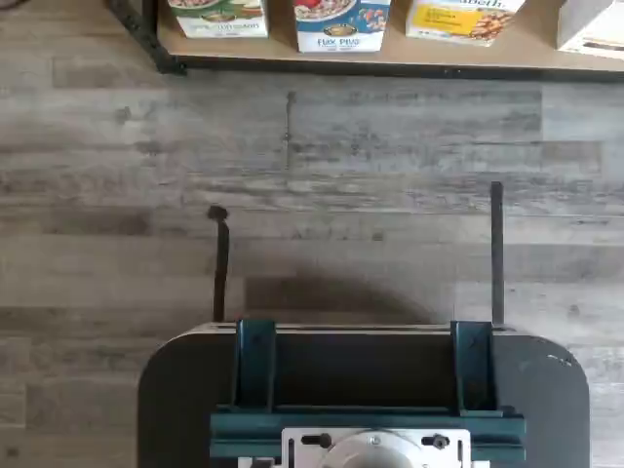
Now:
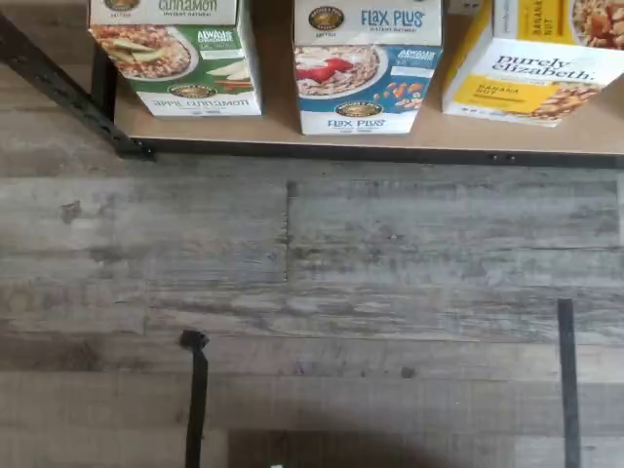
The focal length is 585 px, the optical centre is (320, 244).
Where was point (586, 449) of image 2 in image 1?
[508, 291]
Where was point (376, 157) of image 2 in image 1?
[356, 72]
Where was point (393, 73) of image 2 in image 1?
[362, 1]
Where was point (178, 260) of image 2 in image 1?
[205, 153]
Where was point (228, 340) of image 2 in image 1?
[244, 213]
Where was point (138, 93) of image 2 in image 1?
[178, 18]
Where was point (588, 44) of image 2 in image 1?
out of view
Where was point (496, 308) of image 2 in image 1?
[445, 189]
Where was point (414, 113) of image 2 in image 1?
[381, 34]
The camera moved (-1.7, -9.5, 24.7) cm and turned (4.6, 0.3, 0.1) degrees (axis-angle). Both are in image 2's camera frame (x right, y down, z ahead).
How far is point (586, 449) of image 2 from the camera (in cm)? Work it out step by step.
Same point in image 1: (508, 291)
Lens distortion: small
Corrected for the turn = (508, 291) rotated by (-4.6, -0.3, -0.1) degrees = (507, 338)
Shift in y = 338 - 449 = -111 px
Pixels from centre = 338 - 244 = 94 px
Depth = (focal length * move down - pixels from centre * move ahead) / shift = (585 * (-9.5) - 94 * 24.7) / (-111) = (-5557.5 - 2321.8) / (-111) = -7879.3 / (-111) = 71.0 cm
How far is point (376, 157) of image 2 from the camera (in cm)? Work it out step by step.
Same point in image 1: (356, 72)
Lens distortion: small
Corrected for the turn = (356, 72) rotated by (-4.6, -0.3, -0.1) degrees = (352, 122)
Shift in y = 122 - 157 = -35 px
Pixels from centre = 122 - 244 = -122 px
Depth = (focal length * move down - pixels from centre * move ahead) / shift = (585 * (-9.5) - (-122) * 24.7) / (-35) = (-5557.5 - (-3013.4)) / (-35) = -2544.1 / (-35) = 72.7 cm
